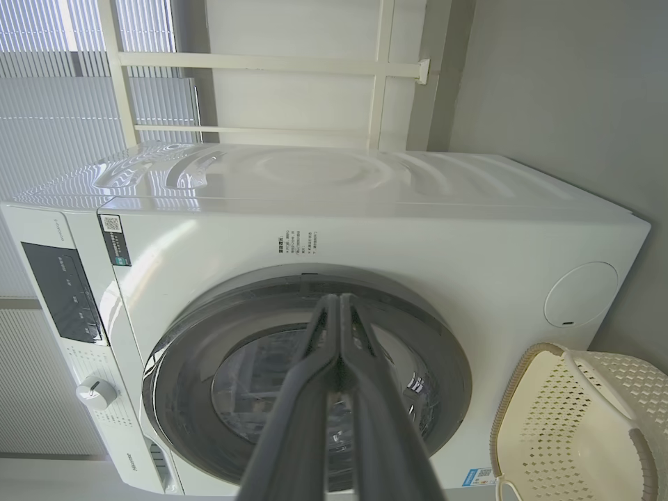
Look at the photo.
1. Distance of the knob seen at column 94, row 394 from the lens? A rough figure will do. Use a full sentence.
The knob seen at column 94, row 394 is at a depth of 44 centimeters.
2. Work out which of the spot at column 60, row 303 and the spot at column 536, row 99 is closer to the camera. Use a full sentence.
Of the spot at column 60, row 303 and the spot at column 536, row 99, nearest the camera position is the spot at column 60, row 303.
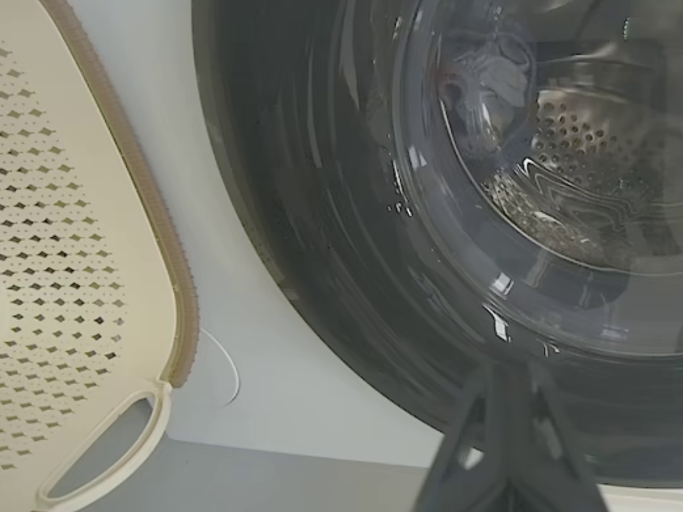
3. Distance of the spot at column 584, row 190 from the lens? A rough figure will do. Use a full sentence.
The spot at column 584, row 190 is at a depth of 38 centimeters.
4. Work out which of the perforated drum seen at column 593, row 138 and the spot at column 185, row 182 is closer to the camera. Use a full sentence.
Of the perforated drum seen at column 593, row 138 and the spot at column 185, row 182, nearest the camera position is the perforated drum seen at column 593, row 138.
